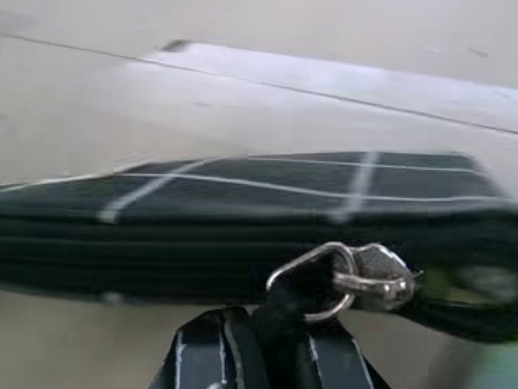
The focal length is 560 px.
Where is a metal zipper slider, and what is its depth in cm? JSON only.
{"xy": [369, 277], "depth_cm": 8.1}
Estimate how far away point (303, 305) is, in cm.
8.0
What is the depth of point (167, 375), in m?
0.072
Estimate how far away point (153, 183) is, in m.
0.111
